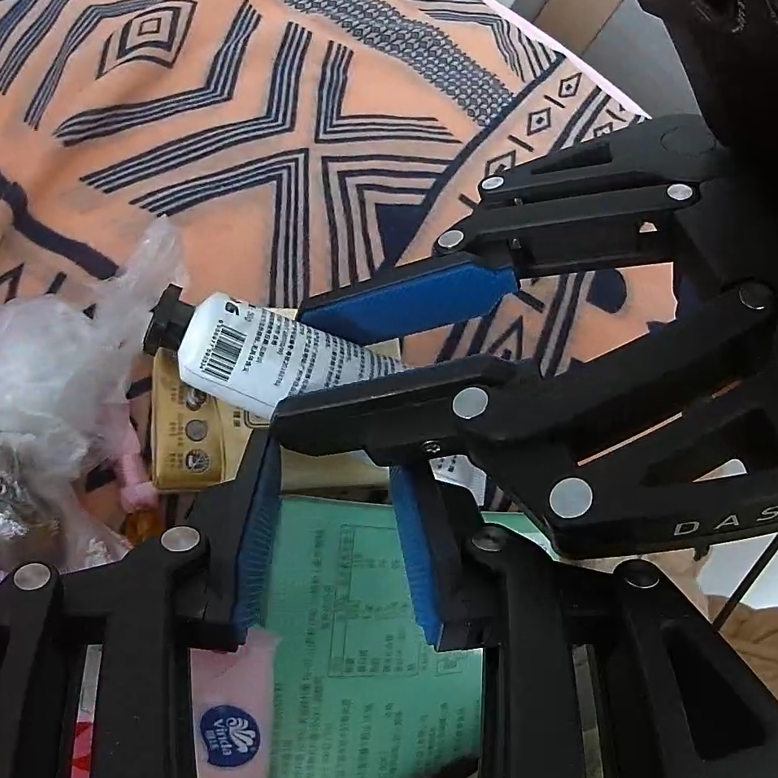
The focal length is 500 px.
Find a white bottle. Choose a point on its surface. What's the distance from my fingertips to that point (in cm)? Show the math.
Where the fingertips would meet: at (338, 449), depth ~ 13.1 cm
White bottle: at (247, 355), depth ~ 11.7 cm
Ahead = object depth - fingertip depth = 11.7 - 13.1 = -1.4 cm
Right of the fingertips ~ -2.1 cm
Down from the fingertips ~ -2.6 cm
Distance = sqrt(ahead**2 + right**2 + down**2) = sqrt((-1.4)**2 + (-2.1)**2 + (-2.6)**2) = 3.6 cm
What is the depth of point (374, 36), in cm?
25.2
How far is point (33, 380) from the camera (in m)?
0.100
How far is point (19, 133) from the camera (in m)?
0.161
